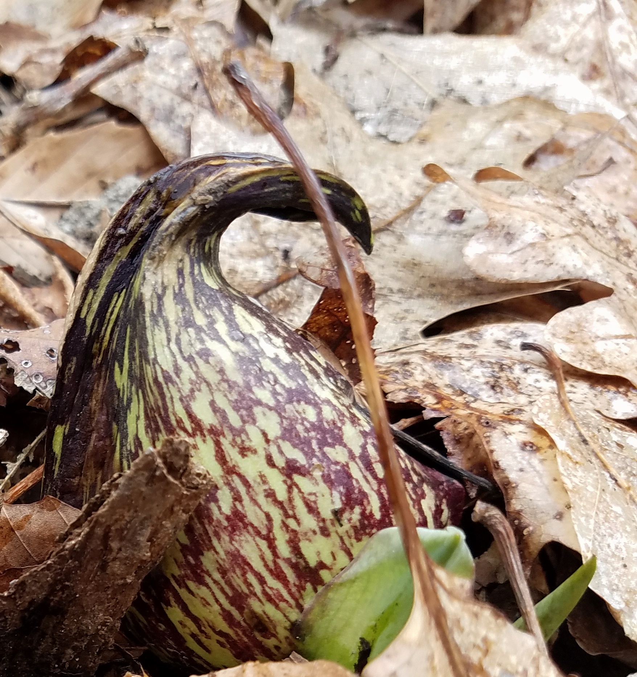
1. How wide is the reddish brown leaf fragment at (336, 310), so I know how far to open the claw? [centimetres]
approx. 1.4 cm
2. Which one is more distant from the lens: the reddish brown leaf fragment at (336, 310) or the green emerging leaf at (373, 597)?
the reddish brown leaf fragment
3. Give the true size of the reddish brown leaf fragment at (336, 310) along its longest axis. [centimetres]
approx. 3.2 cm
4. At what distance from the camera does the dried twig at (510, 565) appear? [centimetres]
approx. 17.6 cm
